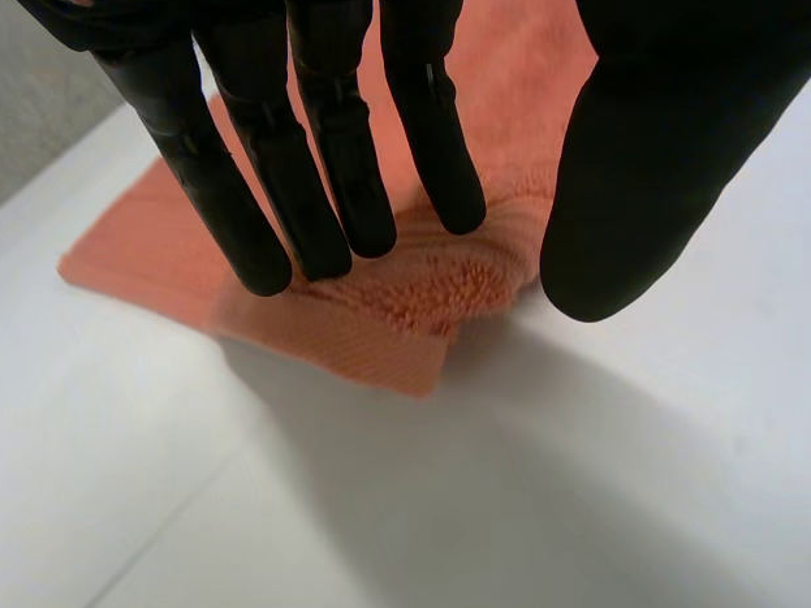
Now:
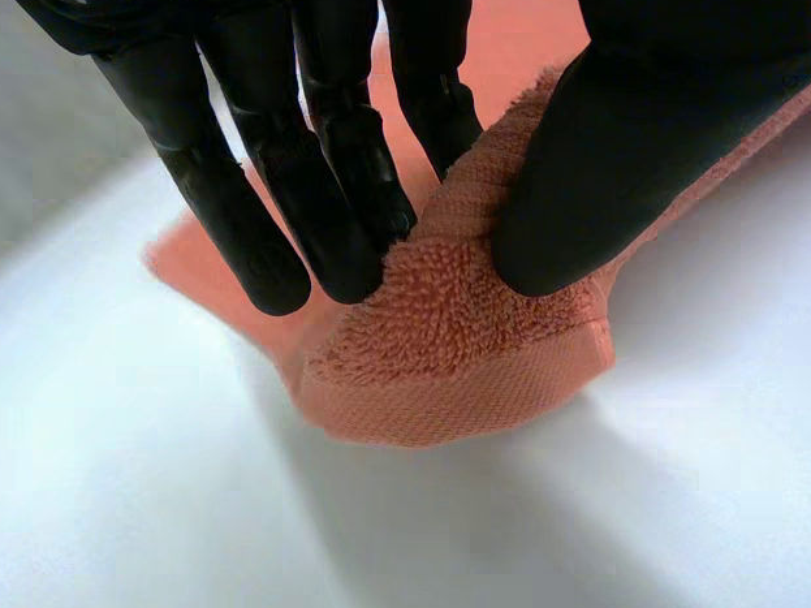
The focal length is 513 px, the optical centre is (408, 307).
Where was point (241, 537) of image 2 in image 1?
[184, 422]
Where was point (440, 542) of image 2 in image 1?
[351, 386]
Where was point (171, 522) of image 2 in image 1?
[121, 426]
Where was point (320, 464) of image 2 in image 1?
[251, 352]
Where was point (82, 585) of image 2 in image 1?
[43, 490]
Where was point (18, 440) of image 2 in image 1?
out of view
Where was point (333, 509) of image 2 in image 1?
[263, 383]
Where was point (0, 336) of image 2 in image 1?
out of view
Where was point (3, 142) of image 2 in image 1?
out of view
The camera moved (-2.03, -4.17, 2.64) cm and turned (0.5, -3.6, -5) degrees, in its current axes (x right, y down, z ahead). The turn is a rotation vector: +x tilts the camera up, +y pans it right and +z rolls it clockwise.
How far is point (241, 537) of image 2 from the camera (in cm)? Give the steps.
In image 1: (184, 422)
Lens distortion: small
Corrected for the turn = (184, 422) rotated by (-0.5, 3.6, 5) degrees = (212, 406)
Disparity in y = 406 - 537 = -131 px
Pixels from centre = 406 - 307 = 99 px
Depth = (focal length × move down - pixels from centre × move ahead) / disparity = (513 × (-4.17) - 99 × 2.64) / (-131) = (-2139.21 - 261.36) / (-131) = -2400.57 / (-131) = 18.3 cm
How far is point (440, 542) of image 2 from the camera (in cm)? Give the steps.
In image 1: (351, 386)
Lens distortion: small
Corrected for the turn = (351, 386) rotated by (-0.5, 3.6, 5) degrees = (377, 386)
Disparity in y = 386 - 542 = -156 px
Pixels from centre = 386 - 307 = 79 px
Depth = (focal length × move down - pixels from centre × move ahead) / disparity = (513 × (-4.17) - 79 × 2.64) / (-156) = (-2139.21 - 208.56) / (-156) = -2347.77 / (-156) = 15.0 cm
